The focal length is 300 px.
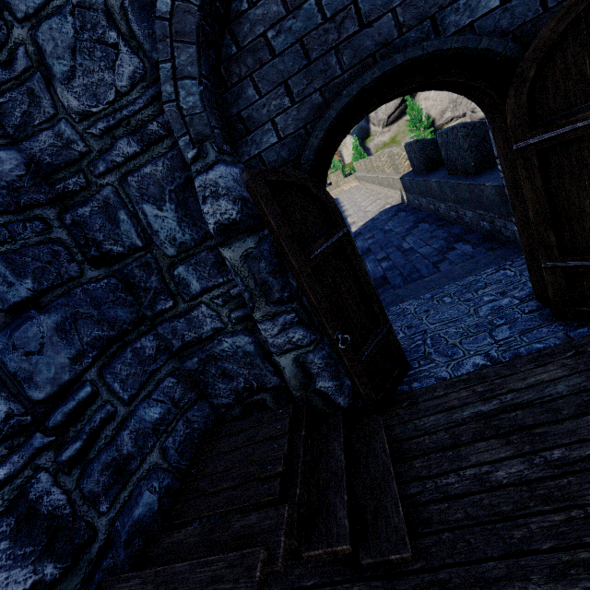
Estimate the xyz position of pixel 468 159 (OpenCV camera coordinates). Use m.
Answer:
(3.32, -2.58, 5.64)

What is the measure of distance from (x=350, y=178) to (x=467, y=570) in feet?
101

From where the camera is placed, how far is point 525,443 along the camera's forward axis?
2182 mm

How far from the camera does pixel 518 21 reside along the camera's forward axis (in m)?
2.23

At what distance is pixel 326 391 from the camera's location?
2918 millimetres

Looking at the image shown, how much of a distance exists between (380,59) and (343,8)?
0.46 meters

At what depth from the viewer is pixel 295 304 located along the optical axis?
2.66 m

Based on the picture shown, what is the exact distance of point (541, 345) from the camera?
2.88 m

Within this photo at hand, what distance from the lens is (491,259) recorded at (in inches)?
183

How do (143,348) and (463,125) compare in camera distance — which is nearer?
(143,348)

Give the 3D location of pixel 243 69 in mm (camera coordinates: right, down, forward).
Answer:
(-437, -1924, 2518)

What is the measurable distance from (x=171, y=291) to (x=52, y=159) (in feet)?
4.82

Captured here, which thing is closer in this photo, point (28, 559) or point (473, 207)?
point (28, 559)

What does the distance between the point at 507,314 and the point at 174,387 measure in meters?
3.81

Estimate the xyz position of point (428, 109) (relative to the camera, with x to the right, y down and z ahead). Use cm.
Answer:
(2371, -3306, 5250)

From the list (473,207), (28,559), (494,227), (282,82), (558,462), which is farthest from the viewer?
(473,207)

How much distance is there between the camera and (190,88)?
218 centimetres

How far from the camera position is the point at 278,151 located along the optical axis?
8.96 ft

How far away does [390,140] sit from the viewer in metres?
57.8

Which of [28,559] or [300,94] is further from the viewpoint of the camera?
[300,94]

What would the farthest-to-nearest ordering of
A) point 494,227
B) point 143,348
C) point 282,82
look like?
point 494,227, point 143,348, point 282,82

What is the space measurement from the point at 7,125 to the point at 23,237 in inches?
37.9

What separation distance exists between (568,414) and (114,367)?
11.9 feet
